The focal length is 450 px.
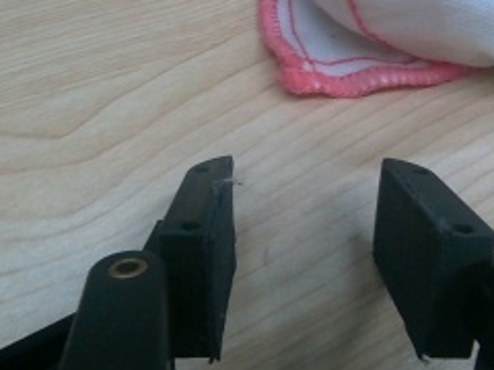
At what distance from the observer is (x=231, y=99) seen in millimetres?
133

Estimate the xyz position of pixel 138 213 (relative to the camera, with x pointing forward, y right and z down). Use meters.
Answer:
(0.116, -0.028, 0.007)

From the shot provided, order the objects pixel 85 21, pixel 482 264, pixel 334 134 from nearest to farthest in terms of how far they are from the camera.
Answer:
pixel 482 264 < pixel 334 134 < pixel 85 21

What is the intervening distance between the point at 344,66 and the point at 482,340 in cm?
9.0

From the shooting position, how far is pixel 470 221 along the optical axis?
0.229 ft

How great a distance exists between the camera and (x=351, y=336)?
0.099 meters

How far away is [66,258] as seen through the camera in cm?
11.1

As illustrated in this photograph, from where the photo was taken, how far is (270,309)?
0.338ft

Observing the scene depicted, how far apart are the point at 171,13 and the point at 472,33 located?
9.4 centimetres

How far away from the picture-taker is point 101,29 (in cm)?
14.8

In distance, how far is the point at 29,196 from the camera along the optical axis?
0.119 meters

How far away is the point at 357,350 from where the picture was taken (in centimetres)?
9.8

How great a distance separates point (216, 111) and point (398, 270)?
71 mm

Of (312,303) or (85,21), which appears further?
(85,21)

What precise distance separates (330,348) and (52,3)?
14.3 centimetres

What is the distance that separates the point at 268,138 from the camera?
4.95 inches

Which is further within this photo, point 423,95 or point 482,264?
point 423,95

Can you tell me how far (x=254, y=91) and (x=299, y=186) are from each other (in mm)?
34

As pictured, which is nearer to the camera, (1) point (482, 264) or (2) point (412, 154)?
(1) point (482, 264)

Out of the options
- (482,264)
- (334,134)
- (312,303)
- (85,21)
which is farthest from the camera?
(85,21)

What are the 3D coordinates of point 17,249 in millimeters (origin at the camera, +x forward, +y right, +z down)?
(112, -56, 16)

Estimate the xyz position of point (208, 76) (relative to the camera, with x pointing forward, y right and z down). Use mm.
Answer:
(137, -11, -33)

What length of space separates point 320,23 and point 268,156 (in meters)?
0.052
